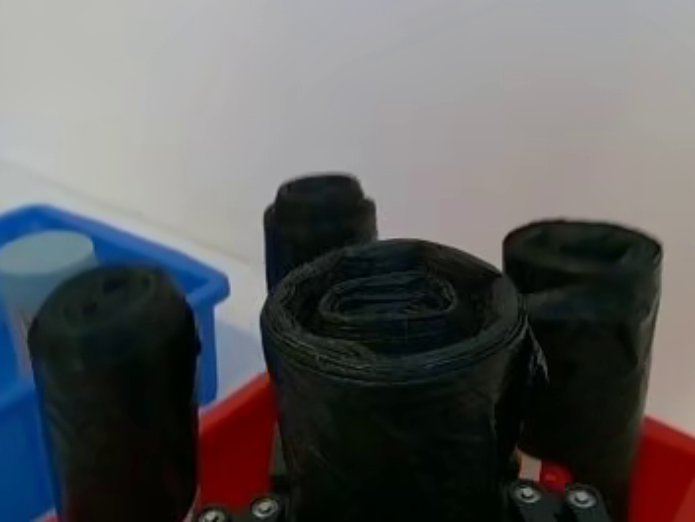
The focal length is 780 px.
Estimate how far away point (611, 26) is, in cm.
35.9
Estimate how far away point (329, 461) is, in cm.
12.6
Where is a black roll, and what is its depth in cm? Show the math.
Position in the image: (115, 345)
Opposite edges: (57, 478), (194, 455)
Size in pixels = √((194 - 57)² + (478 - 455)²) = 139 px
True size ≈ 3.6 cm
Distance = focal length × true size / size in pixels = 780 × 3.6 / 139 = 20.2 cm
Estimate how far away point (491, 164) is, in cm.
42.3
